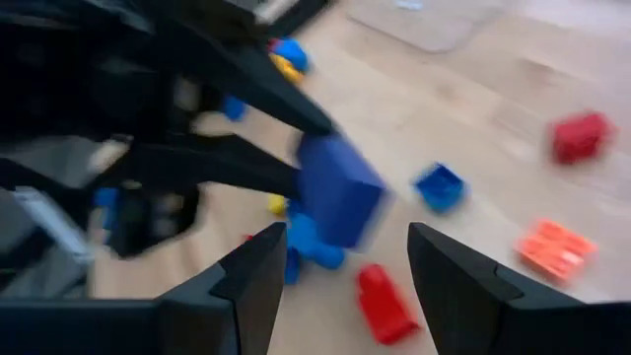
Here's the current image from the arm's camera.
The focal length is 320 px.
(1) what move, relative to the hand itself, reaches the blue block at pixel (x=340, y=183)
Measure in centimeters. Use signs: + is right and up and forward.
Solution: [-0.3, +2.0, -0.4]
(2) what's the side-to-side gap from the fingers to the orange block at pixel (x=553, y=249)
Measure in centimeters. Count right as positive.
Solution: +14.9
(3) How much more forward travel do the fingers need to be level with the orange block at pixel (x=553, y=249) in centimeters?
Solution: 8.9
